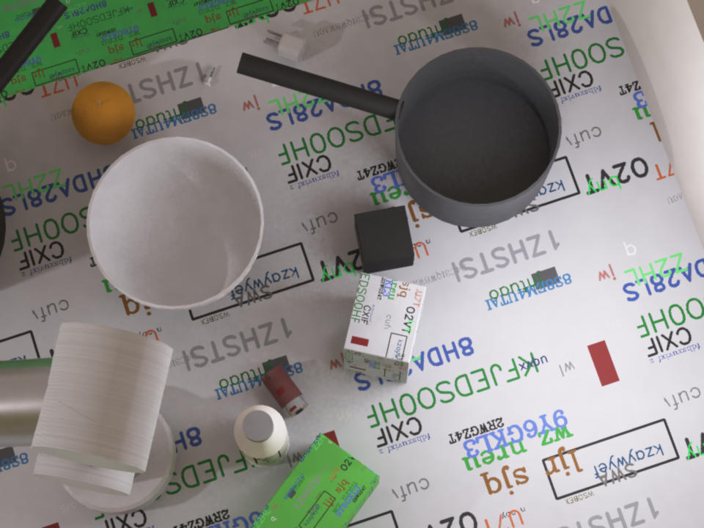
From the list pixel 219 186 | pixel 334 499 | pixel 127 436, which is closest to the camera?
pixel 127 436

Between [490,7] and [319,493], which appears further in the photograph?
[490,7]

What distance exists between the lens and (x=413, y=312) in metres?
1.82

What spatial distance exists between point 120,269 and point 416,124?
0.35 metres

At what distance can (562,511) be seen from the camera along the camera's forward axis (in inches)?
74.80

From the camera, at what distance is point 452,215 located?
1932 mm

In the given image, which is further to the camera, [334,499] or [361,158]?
[361,158]

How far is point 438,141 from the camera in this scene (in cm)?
198.5

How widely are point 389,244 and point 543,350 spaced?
197 mm

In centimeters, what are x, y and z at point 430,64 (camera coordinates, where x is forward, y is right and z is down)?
(190.9, 8.0, -20.5)

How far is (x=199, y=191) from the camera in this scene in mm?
1966

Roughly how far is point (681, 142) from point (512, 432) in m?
0.34

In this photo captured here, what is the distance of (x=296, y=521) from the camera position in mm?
1831

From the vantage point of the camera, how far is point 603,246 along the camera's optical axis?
6.437 ft

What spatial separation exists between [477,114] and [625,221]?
19.5 centimetres

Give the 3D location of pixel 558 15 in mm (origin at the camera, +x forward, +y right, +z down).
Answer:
(2020, 224, -270)

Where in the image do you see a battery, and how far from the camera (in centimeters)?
(284, 391), 190.3 centimeters

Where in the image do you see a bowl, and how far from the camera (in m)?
(175, 224), 1.966 m

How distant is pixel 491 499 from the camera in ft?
6.24
